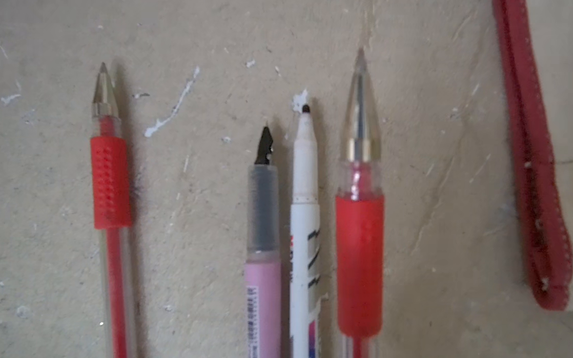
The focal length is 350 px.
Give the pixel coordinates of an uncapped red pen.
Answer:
[359,254]

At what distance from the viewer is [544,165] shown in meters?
0.10

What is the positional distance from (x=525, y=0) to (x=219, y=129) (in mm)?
114

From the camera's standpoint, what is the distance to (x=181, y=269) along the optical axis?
132 mm

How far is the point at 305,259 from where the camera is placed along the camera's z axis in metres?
0.11

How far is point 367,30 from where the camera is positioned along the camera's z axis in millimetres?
128

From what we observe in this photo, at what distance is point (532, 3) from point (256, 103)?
3.94 inches

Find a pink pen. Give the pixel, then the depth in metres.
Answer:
(263, 334), 0.113 metres

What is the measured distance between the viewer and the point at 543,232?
0.318 feet

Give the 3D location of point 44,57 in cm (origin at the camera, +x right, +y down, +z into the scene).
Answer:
(-8.6, -4.1, 15.3)

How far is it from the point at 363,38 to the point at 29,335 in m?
0.16

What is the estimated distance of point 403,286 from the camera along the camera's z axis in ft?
0.37

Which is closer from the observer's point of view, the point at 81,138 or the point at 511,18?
the point at 511,18

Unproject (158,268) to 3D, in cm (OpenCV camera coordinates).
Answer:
(-4.4, 3.1, 13.4)

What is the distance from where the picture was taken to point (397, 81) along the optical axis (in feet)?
0.41

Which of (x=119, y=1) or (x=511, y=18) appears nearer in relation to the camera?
(x=511, y=18)

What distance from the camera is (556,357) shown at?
99 millimetres

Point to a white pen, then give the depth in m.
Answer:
(305, 206), 0.115 m

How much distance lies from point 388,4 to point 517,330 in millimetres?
119

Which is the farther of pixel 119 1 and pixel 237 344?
pixel 119 1
